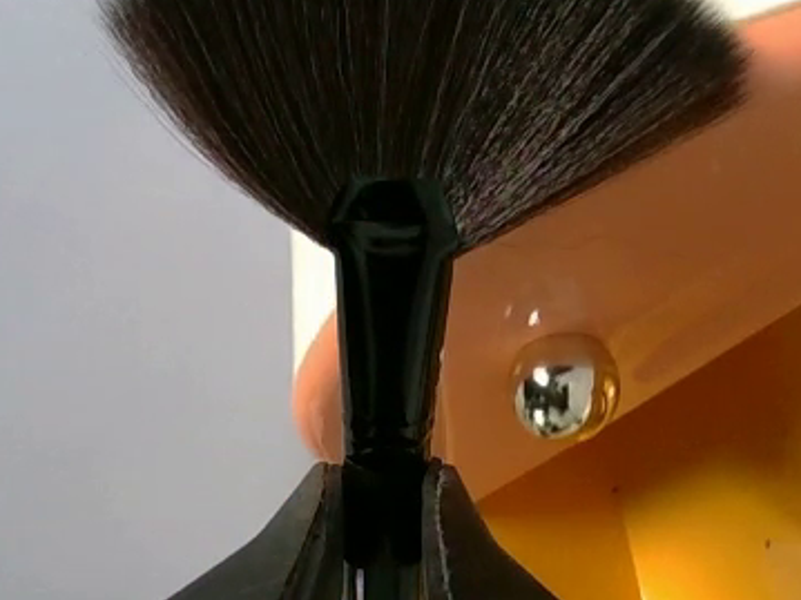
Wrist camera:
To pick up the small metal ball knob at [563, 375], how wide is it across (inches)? 0.8
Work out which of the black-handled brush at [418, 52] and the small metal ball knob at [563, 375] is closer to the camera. black-handled brush
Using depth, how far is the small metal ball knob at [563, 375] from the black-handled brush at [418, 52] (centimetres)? 8.1
